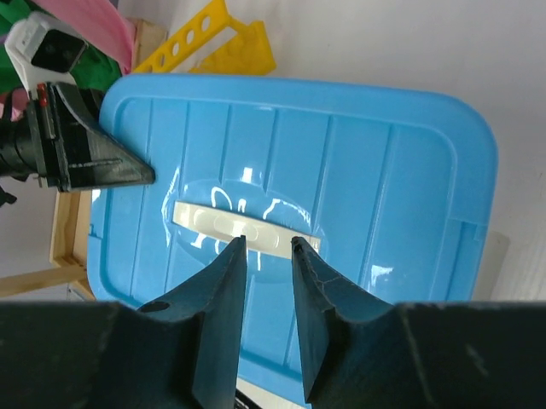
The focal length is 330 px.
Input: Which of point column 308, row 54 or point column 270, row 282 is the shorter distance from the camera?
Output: Point column 270, row 282.
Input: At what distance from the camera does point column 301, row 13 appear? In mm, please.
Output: 453 millimeters.
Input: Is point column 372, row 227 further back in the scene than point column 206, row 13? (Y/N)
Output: N.
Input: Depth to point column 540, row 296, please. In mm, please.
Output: 320 millimeters.
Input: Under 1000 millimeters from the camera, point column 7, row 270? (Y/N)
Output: Y.
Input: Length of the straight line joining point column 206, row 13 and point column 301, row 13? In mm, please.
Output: 128 millimeters.
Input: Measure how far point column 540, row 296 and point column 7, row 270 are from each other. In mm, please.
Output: 955 millimeters.
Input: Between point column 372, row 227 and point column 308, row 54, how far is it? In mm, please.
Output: 319 millimeters.
